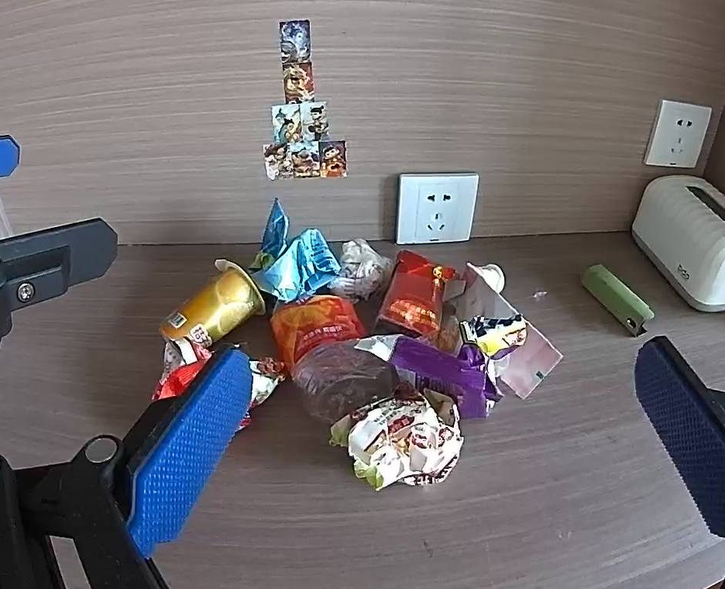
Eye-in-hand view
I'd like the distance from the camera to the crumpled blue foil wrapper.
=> ~41.2 cm
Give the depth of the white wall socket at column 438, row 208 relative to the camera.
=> ~50.5 cm
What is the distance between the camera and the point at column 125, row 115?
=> ~42.6 cm
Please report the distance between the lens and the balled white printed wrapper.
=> ~28.9 cm
